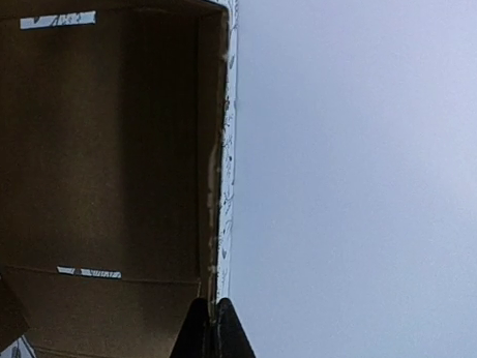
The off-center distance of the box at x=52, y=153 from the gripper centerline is 56mm to the left.
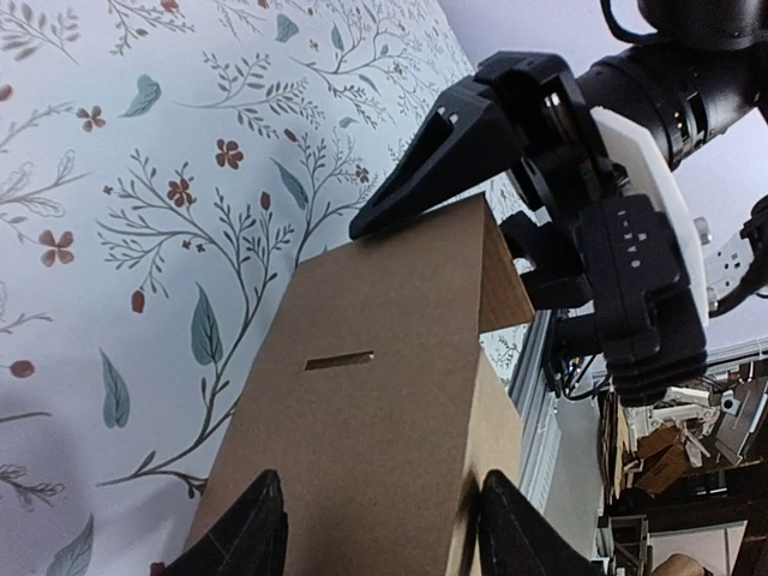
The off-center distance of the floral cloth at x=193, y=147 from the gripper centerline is 84mm to the left.
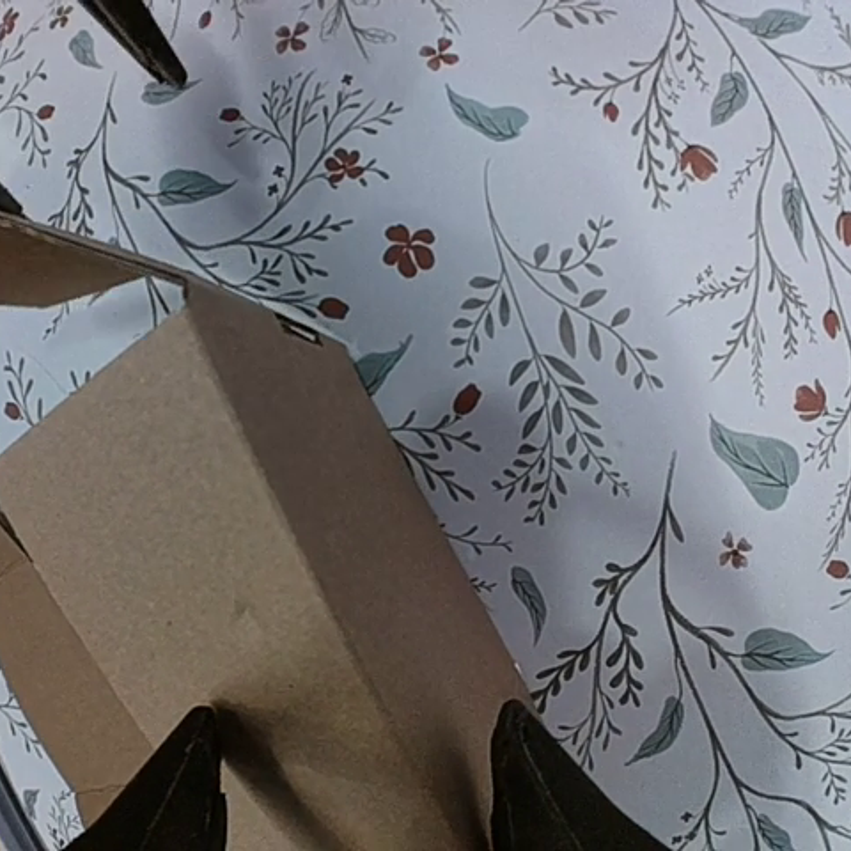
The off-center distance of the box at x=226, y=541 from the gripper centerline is 19mm to the left.
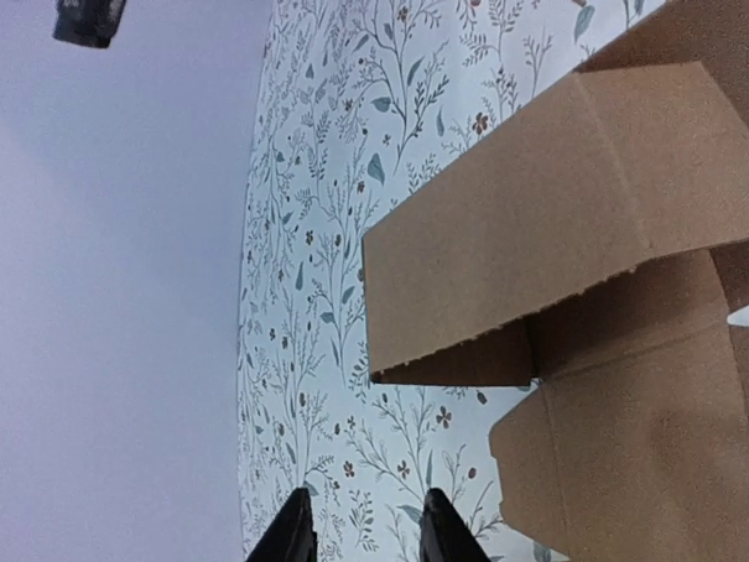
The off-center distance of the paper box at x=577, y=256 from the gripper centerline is 47mm to the right.
